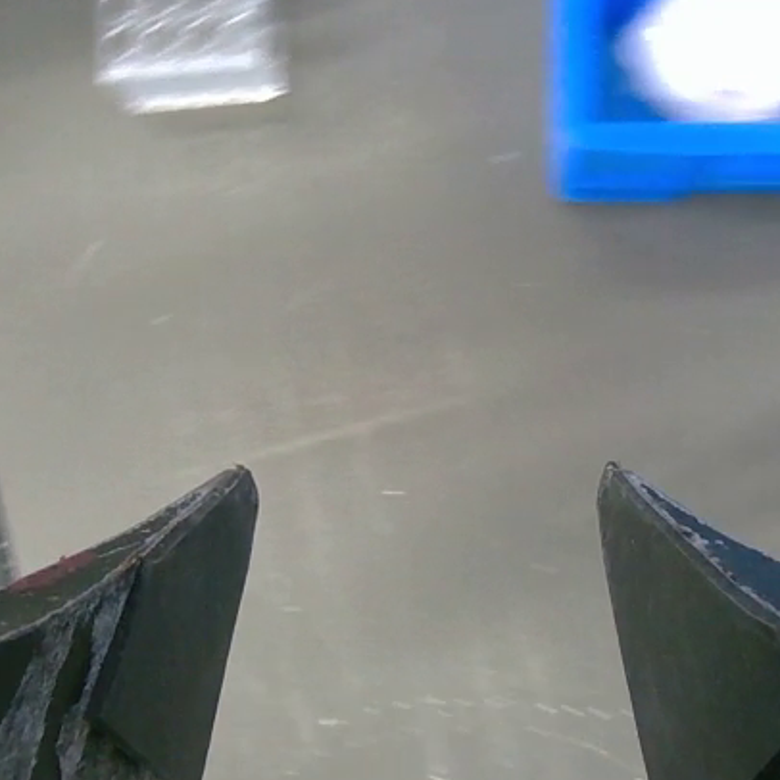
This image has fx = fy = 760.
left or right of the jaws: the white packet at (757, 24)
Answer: Right
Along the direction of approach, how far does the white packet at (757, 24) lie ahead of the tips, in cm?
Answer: 21.7 cm
